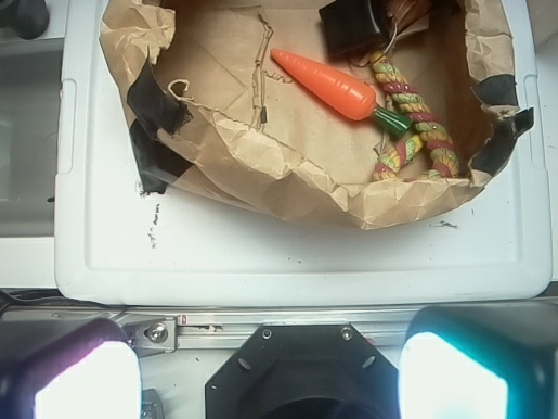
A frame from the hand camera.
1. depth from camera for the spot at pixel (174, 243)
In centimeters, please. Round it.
28
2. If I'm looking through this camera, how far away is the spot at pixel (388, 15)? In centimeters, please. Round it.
28
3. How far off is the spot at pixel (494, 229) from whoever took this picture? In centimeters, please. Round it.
30
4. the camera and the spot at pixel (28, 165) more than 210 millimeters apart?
Yep
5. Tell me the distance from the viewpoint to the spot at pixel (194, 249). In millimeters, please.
282
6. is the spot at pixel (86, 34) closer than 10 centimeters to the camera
Nope
